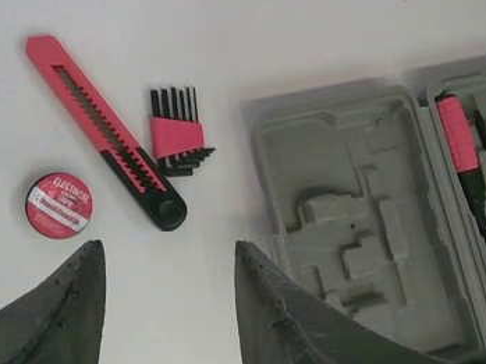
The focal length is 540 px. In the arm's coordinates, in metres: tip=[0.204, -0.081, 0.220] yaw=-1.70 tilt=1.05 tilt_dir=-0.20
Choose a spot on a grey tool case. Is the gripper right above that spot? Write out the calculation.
Grey tool case: pixel (437, 202)
Going straight down, the gripper lands at: (132, 269)
Gap right in the image ≈ 0.208 m
Gap up in the image ≈ 0.044 m
Image right, in the arm's axes = (cos(yaw), sin(yaw)) = (cos(-1.70), sin(-1.70)) = (-0.129, -0.992)
Image up, in the arm's axes = (-sin(yaw), cos(yaw)) = (0.992, -0.129)
Move = gap right * image right + gap up * image up = 0.208 * (-0.129, -0.992) + 0.044 * (0.992, -0.129) = (0.017, -0.212) m
New position = tip + move = (0.204, -0.081) + (0.017, -0.212) = (0.221, -0.293) m
Distance to move = sqrt(0.017^2 + (-0.212)^2) = 0.213 m
Lined up (within 0.02 m)? 0.213 >= 0.02, so no
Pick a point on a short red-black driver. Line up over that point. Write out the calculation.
Short red-black driver: pixel (462, 144)
Going straight down, the gripper lands at: (132, 269)
Gap right in the image ≈ 0.226 m
Gap up in the image ≈ 0.085 m
Image right, in the arm's axes = (cos(yaw), sin(yaw)) = (cos(-1.70), sin(-1.70)) = (-0.129, -0.992)
Image up, in the arm's axes = (-sin(yaw), cos(yaw)) = (0.992, -0.129)
Move = gap right * image right + gap up * image up = 0.226 * (-0.129, -0.992) + 0.085 * (0.992, -0.129) = (0.055, -0.235) m
New position = tip + move = (0.204, -0.081) + (0.055, -0.235) = (0.259, -0.316) m
Distance to move = sqrt(0.055^2 + (-0.235)^2) = 0.241 m
Lined up before the move (within 0.02 m)? 0.241 >= 0.02, so no
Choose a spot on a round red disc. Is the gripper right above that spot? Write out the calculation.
Round red disc: pixel (59, 205)
Going straight down, the gripper lands at: (132, 269)
Gap right in the image ≈ -0.048 m
Gap up in the image ≈ 0.040 m
Image right, in the arm's axes = (cos(yaw), sin(yaw)) = (cos(-1.70), sin(-1.70)) = (-0.129, -0.992)
Image up, in the arm's axes = (-sin(yaw), cos(yaw)) = (0.992, -0.129)
Move = gap right * image right + gap up * image up = -0.048 * (-0.129, -0.992) + 0.040 * (0.992, -0.129) = (0.046, 0.042) m
New position = tip + move = (0.204, -0.081) + (0.046, 0.042) = (0.250, -0.039) m
Distance to move = sqrt(0.046^2 + 0.042^2) = 0.062 m
Lined up (within 0.02 m)? 0.062 >= 0.02, so no
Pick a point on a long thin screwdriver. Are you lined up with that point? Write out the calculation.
Long thin screwdriver: pixel (475, 188)
Going straight down, the gripper lands at: (132, 269)
Gap right in the image ≈ 0.236 m
Gap up in the image ≈ 0.054 m
Image right, in the arm's axes = (cos(yaw), sin(yaw)) = (cos(-1.70), sin(-1.70)) = (-0.129, -0.992)
Image up, in the arm's axes = (-sin(yaw), cos(yaw)) = (0.992, -0.129)
Move = gap right * image right + gap up * image up = 0.236 * (-0.129, -0.992) + 0.054 * (0.992, -0.129) = (0.023, -0.241) m
New position = tip + move = (0.204, -0.081) + (0.023, -0.241) = (0.227, -0.322) m
Distance to move = sqrt(0.023^2 + (-0.241)^2) = 0.242 m
Lined up (within 0.02 m)? 0.242 >= 0.02, so no
